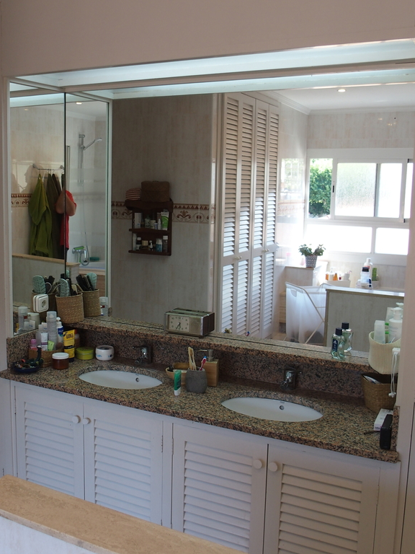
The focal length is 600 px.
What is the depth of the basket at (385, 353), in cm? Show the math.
Edges: (372, 331), (372, 368)
Real size ≈ 14.9 cm
Apparent size = 368 - 331 = 37 px
Depth = focal length × real size / apparent size = 600 × 14.9 / 37 = 241.6 cm
